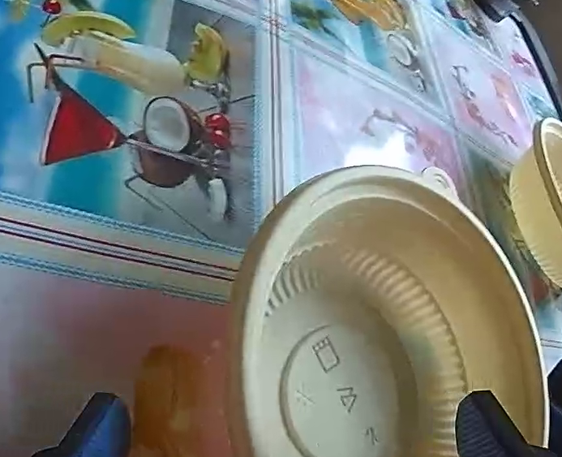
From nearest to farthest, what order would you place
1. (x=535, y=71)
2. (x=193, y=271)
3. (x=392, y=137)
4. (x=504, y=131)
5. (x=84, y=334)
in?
(x=84, y=334), (x=193, y=271), (x=392, y=137), (x=504, y=131), (x=535, y=71)

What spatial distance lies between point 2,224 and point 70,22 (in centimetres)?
9.4

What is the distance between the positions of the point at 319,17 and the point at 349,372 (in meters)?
0.209

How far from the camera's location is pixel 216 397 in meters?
0.153

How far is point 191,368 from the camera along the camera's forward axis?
0.153m

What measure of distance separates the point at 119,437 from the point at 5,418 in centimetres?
4.0

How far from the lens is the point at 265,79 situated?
0.752ft

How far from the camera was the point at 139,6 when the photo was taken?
204 millimetres

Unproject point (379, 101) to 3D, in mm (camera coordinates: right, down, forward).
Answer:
(56, -74, 280)

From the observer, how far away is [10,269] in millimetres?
132

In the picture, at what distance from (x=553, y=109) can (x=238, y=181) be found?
1.570 feet

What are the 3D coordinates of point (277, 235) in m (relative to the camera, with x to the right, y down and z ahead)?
(-0.001, 0.002, 0.130)

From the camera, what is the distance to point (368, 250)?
0.186 meters

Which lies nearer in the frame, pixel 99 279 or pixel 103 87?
pixel 99 279

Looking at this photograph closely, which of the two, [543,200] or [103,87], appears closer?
[103,87]

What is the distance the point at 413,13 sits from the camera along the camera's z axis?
380mm

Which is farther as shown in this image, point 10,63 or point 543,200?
point 543,200

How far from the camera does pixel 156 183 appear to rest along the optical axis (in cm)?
17.3

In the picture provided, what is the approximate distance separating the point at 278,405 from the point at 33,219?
102mm

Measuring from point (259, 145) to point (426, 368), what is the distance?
0.384 ft

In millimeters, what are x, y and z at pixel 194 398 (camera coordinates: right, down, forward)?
(-27, 53, 148)

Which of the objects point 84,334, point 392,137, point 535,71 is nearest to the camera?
point 84,334

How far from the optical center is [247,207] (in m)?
0.192
